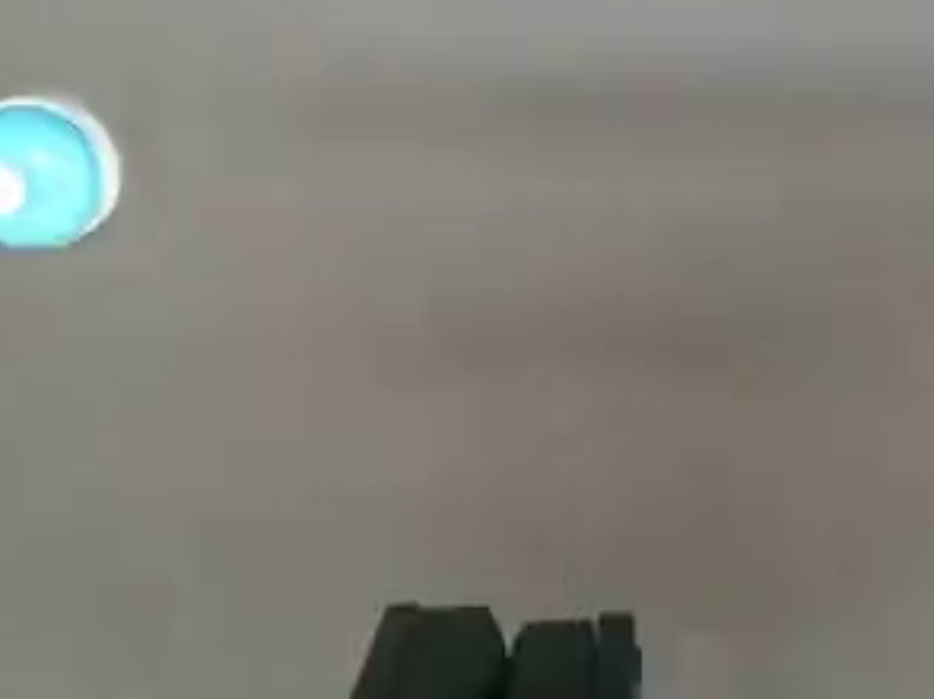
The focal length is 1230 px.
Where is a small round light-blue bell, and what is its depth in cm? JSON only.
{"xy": [30, 163], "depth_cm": 48.9}
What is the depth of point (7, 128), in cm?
49.1
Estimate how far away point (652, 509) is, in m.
0.563
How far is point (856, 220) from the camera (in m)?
0.516
